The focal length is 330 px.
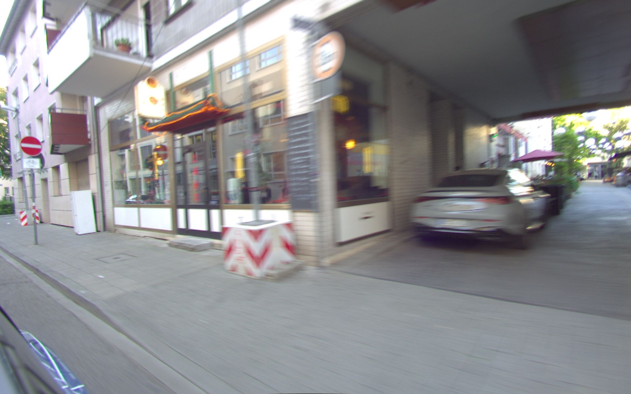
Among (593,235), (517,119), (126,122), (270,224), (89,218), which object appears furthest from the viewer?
(517,119)

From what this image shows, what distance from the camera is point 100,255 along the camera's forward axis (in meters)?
7.40

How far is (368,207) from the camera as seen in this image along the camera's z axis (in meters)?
6.21

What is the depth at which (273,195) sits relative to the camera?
7.97m

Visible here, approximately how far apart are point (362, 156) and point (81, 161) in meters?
12.5

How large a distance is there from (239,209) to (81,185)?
1082cm

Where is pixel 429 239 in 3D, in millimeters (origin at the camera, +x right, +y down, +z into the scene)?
(2367, 836, 6514)

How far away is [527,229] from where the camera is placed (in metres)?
5.28

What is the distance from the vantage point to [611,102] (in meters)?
12.5

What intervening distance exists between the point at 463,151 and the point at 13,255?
542 inches

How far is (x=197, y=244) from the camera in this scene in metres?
7.30

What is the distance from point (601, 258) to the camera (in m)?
4.79

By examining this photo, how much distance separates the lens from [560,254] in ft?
17.2

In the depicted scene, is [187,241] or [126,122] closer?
[187,241]

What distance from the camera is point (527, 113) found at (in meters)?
13.9

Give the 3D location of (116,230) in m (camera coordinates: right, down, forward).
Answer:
(-6.40, 1.12, 10.84)

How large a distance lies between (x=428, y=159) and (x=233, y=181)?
5096 mm

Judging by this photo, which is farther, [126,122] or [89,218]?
[89,218]

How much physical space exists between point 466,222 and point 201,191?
5.45 m

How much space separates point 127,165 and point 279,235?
8.43 meters

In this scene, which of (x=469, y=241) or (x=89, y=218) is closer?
(x=469, y=241)

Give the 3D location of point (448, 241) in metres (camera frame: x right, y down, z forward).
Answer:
(2.33, 0.75, 5.52)

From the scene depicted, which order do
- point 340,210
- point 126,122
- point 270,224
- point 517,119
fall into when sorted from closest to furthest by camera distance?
point 270,224, point 340,210, point 126,122, point 517,119
